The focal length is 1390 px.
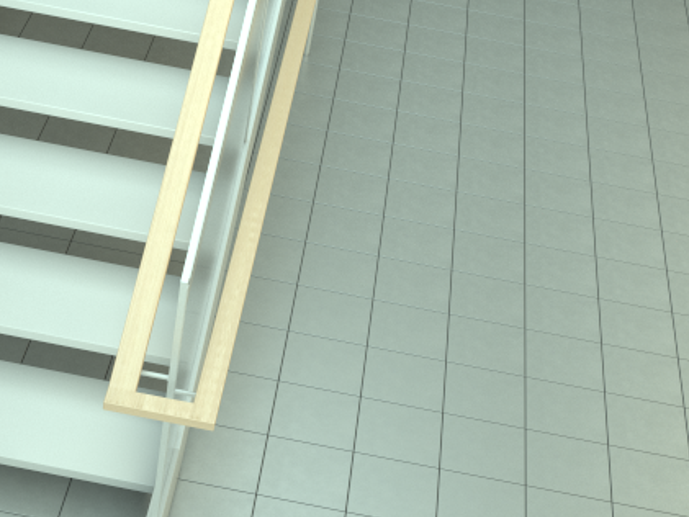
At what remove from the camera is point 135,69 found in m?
5.82

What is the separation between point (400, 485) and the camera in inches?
198

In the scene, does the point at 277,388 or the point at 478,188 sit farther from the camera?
the point at 478,188

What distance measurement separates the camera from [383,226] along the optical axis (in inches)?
252

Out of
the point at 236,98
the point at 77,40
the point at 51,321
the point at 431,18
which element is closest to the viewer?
the point at 236,98

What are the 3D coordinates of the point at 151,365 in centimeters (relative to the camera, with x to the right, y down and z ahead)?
(-74, 41, 532)

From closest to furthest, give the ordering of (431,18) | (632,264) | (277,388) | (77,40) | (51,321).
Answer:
(51,321)
(277,388)
(632,264)
(77,40)
(431,18)

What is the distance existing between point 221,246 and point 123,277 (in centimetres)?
39

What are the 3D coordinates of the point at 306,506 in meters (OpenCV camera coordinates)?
(-0.13, 0.87, 4.85)

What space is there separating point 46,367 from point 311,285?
1257mm

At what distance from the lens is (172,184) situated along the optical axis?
4357 millimetres

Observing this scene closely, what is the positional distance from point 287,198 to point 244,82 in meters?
1.68

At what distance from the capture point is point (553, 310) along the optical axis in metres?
6.10

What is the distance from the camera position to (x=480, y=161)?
276 inches

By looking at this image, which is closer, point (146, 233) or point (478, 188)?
point (146, 233)

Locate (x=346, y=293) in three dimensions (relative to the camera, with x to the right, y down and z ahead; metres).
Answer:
(0.00, 0.16, 5.94)

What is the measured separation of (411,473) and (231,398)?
2.43 ft

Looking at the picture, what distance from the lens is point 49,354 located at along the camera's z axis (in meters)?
5.27

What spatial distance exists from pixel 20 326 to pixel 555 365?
2.21 metres

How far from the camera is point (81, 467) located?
15.0 ft

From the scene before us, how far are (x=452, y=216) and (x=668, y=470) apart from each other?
1.72 m

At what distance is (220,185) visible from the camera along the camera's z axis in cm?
452

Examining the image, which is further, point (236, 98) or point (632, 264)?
point (632, 264)
